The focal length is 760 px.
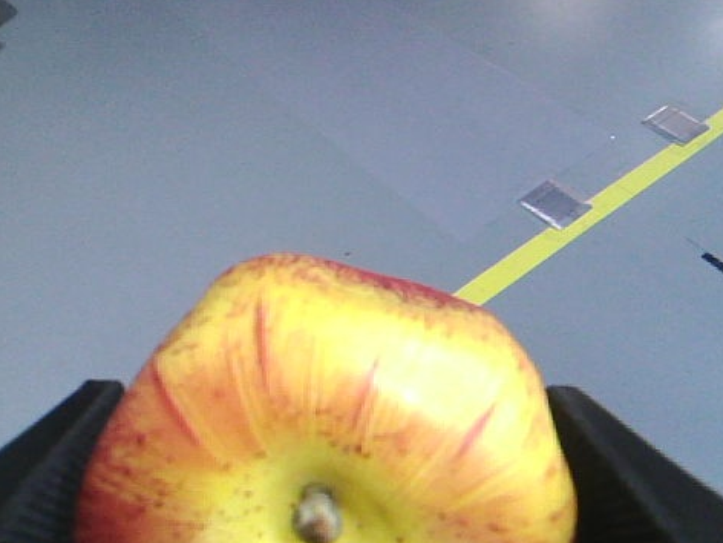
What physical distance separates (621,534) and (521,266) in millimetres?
1492

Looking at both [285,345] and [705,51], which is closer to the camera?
[285,345]

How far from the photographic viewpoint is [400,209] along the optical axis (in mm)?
1658

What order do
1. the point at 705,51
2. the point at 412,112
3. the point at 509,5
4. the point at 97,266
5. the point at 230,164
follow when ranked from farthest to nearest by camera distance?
1. the point at 509,5
2. the point at 705,51
3. the point at 412,112
4. the point at 230,164
5. the point at 97,266

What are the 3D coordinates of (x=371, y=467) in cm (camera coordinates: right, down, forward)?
(0.1, 2.5, 10.0)

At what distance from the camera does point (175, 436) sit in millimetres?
100

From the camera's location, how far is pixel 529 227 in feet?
5.352

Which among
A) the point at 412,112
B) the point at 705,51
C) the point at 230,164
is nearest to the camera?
the point at 230,164

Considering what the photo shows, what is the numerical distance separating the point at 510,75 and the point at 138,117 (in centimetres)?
96.5

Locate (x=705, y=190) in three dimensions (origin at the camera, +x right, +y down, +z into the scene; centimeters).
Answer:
(76.9, -18.1, 172.8)

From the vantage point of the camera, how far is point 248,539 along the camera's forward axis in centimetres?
9.7

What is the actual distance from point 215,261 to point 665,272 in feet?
2.992

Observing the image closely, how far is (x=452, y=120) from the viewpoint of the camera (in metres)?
1.870

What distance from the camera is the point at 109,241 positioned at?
1.566m

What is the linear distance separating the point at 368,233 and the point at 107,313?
55.0 centimetres

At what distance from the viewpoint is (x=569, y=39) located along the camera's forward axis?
6.974 ft

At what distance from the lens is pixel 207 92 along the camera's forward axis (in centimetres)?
191.5

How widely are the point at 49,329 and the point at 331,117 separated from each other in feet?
2.756

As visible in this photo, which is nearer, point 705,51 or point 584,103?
point 584,103

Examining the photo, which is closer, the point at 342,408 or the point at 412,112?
the point at 342,408

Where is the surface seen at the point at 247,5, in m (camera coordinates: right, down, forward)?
(-0.335, -0.783, 2.199)

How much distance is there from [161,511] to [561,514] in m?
0.052

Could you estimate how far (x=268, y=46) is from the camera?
2.059 meters
